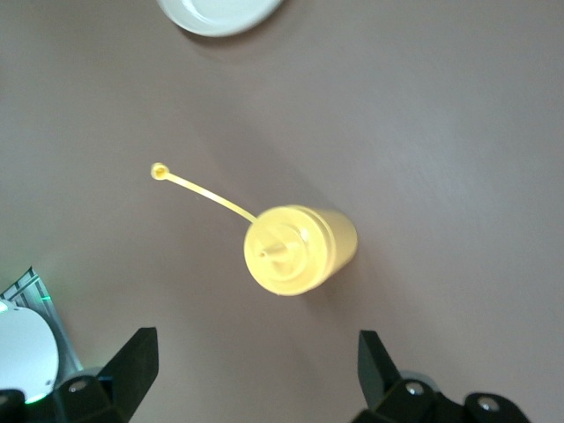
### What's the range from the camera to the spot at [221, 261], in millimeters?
436 millimeters

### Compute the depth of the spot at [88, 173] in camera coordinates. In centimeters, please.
50.7 centimeters

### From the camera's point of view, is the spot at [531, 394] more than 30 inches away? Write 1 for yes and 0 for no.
0

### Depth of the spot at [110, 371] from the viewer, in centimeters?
11.4 centimeters

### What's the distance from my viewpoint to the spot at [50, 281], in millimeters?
532 millimeters

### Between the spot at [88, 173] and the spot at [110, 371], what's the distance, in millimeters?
471 millimeters

